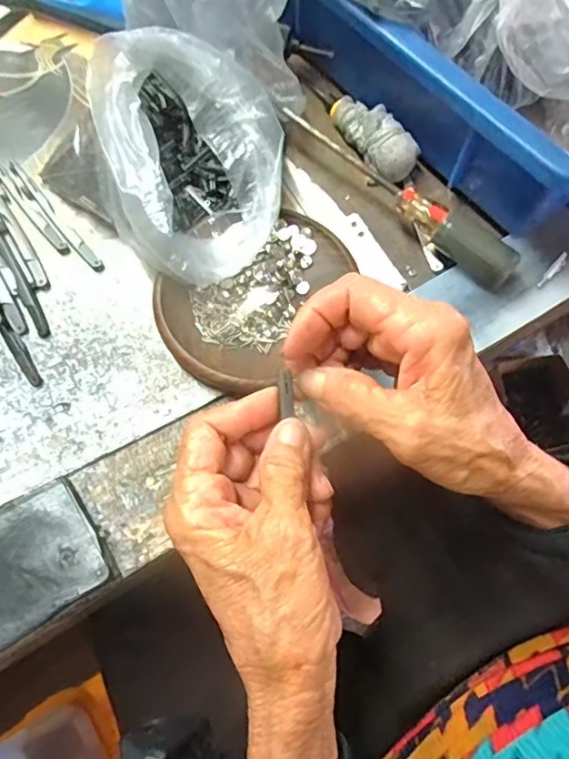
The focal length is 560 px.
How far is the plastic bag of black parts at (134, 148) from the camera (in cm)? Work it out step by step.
Opposite edges: (184, 34), (184, 283)
Real size ≈ 13.8 cm
Size in the image = 283 − 34 = 249 px
Depth = focal length × real size / size in the image = 560 × 13.8 / 249 = 31.0 cm
